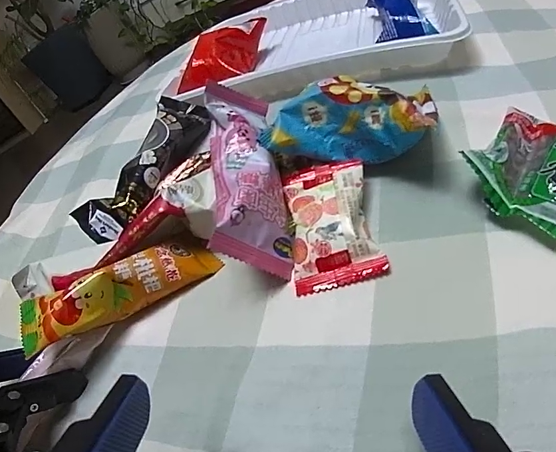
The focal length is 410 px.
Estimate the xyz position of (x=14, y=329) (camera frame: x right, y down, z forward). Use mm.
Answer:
(-204, 74, 259)

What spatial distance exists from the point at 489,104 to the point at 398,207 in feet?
0.32

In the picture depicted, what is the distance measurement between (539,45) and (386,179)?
0.601 feet

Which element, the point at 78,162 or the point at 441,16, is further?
the point at 78,162

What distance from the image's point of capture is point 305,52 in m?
0.36

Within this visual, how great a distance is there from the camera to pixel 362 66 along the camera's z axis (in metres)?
0.27

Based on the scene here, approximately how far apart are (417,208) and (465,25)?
0.15 metres

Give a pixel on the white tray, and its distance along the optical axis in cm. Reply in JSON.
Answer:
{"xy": [344, 34], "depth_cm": 35.4}

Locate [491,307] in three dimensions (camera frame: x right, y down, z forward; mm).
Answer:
(83, 30, 140)

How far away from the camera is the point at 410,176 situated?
0.20 metres

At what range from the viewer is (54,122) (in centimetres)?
243.5

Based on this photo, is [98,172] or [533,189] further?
[98,172]

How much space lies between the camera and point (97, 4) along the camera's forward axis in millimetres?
1797

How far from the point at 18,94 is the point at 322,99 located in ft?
9.83

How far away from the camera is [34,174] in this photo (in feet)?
6.43

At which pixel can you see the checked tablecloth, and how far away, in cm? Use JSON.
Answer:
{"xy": [477, 330], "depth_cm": 13.7}

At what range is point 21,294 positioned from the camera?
0.713 ft

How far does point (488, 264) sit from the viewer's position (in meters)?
0.15

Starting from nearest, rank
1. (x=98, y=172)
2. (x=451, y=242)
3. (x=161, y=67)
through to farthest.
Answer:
(x=451, y=242), (x=98, y=172), (x=161, y=67)
